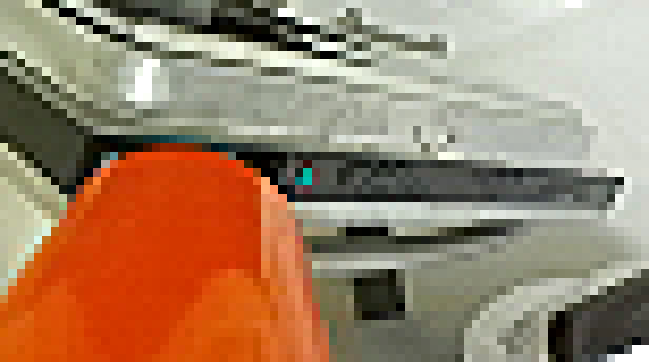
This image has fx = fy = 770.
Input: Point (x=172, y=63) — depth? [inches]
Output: About 14.9 in.
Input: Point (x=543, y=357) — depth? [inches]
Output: About 31.0 in.
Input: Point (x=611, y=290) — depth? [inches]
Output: About 34.8 in.
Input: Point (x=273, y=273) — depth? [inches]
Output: About 5.8 in.
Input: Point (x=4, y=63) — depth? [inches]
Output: About 15.4 in.
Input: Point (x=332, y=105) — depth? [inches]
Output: About 18.6 in.
